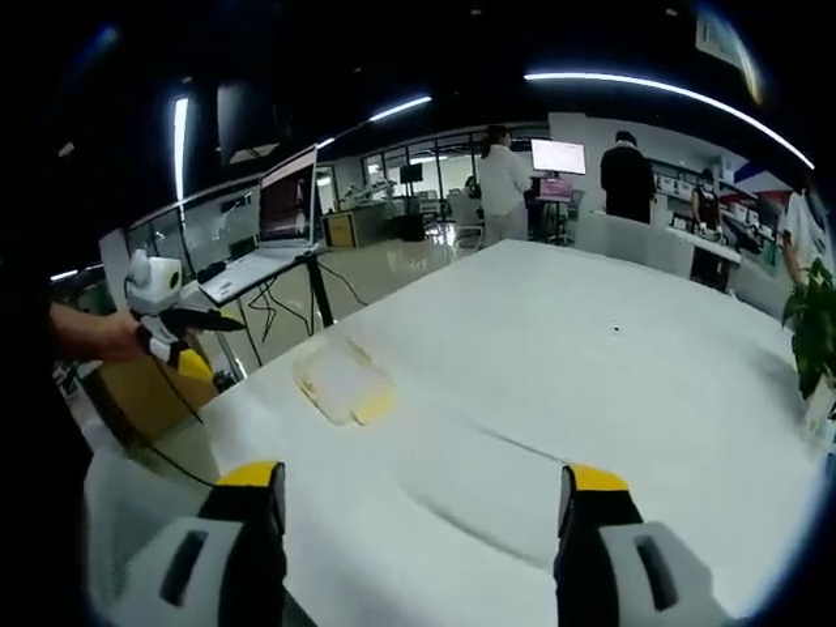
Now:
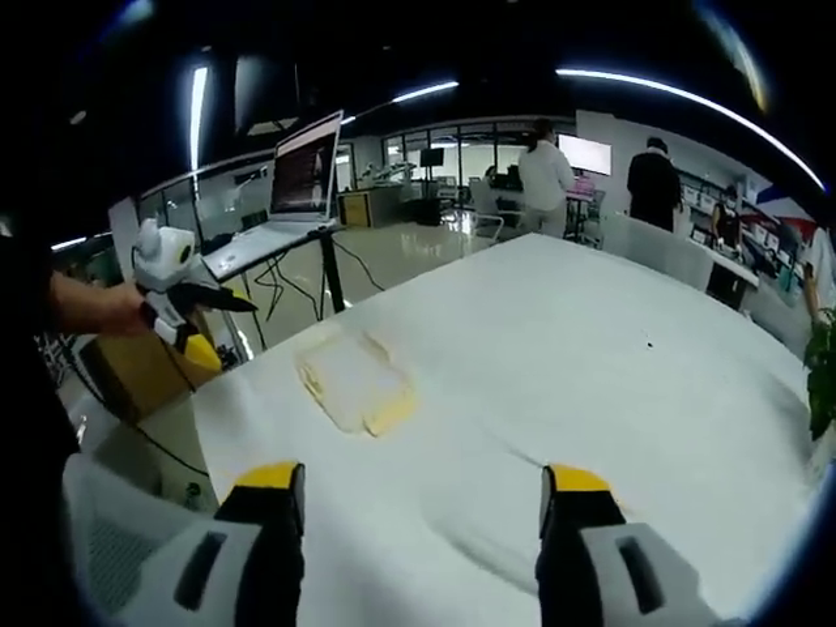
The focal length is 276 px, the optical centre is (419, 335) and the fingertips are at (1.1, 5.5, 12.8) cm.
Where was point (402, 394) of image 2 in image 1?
[385, 391]
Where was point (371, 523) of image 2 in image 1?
[361, 499]
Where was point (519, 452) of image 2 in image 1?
[497, 434]
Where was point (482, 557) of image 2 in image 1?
[466, 524]
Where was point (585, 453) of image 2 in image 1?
[570, 436]
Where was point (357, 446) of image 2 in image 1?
[347, 436]
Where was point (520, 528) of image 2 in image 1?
[501, 499]
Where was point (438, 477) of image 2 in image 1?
[419, 457]
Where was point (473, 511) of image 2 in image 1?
[454, 485]
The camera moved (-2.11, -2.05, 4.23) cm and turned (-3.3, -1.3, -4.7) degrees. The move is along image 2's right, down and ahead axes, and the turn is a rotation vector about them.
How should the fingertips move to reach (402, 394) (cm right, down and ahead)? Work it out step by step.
Match in image 1: (385, 391)
Lens distortion: small
With the camera's turn undone = (385, 391) rotated by (3.3, 1.3, 4.7) degrees = (388, 372)
Parallax in y = 372 - 394 = -22 px
Pixels from centre = 372 - 335 = 37 px
Depth = (focal length * move down - pixels from centre * move ahead) / parallax = (276 * (-2.05) - 37 * 4.23) / (-22) = (-565.8 - 156.51) / (-22) = -722.31 / (-22) = 32.8 cm
Right of the camera = (x - centre x) * depth / focal length = (402 - 419) * 32.8 / 276 = -2.0 cm
Down from the camera = (y - centre y) * depth / focal length = (394 - 335) * 32.8 / 276 = 7.0 cm
Offset = (right, down, depth) - fingertips = (-2.0, 7.0, 32.8) - (1.1, 5.5, 12.8) = (-3.1, 1.5, 20.0) cm
Between the fingers? no
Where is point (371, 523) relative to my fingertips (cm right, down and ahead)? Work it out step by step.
Match in image 1: (361, 499)
Lens distortion: too large to triangulate
Depth ≈ 19.1 cm
Right of the camera ≈ -4.0 cm
Down from the camera ≈ 15.9 cm
Offset = (right, down, depth) - fingertips = (-4.0, 15.9, 19.1) - (1.1, 5.5, 12.8) = (-5.1, 10.4, 6.3) cm
Between the fingers? no
